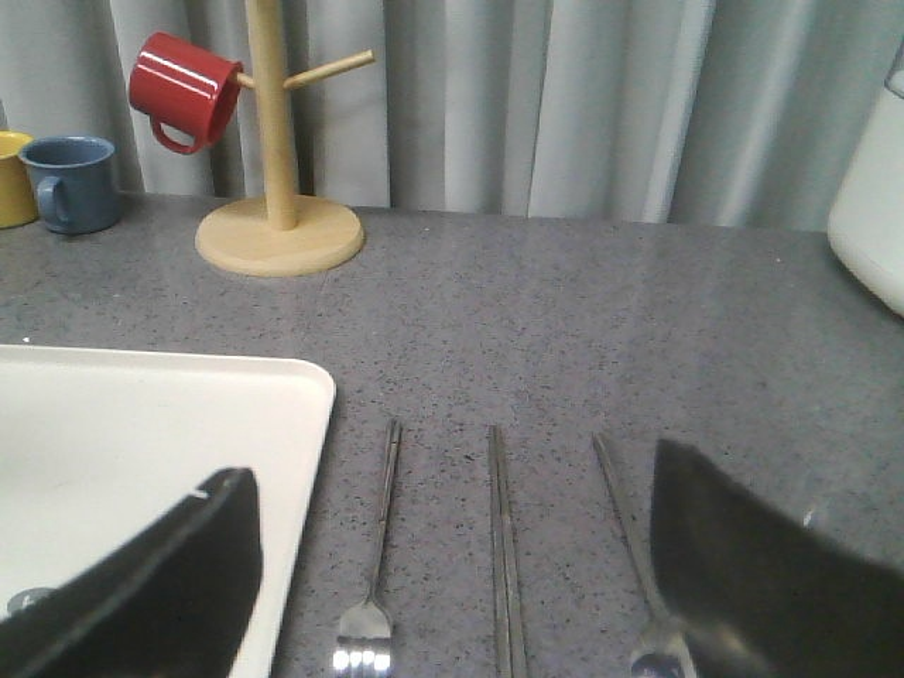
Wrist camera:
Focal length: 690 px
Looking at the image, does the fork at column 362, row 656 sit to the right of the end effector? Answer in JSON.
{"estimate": false}

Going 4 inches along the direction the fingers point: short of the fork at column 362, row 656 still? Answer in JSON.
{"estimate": true}

